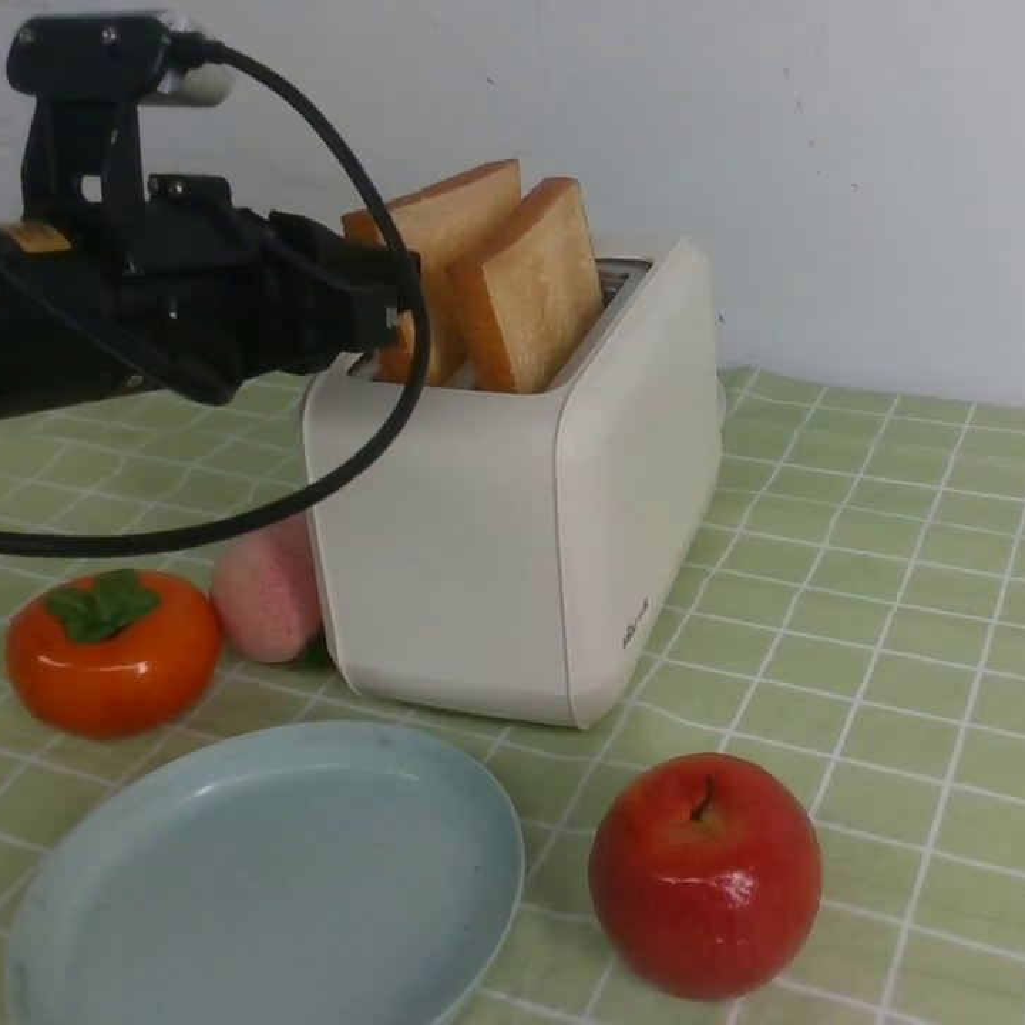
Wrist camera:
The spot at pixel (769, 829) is 0.067 meters above the tabletop.
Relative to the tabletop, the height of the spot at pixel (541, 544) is 0.115 meters.
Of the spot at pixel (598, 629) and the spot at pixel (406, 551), the spot at pixel (406, 551) is higher.
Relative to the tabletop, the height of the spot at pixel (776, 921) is 0.047 meters.
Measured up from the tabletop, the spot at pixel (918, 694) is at 0.000 meters.
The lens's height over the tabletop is 0.383 meters.
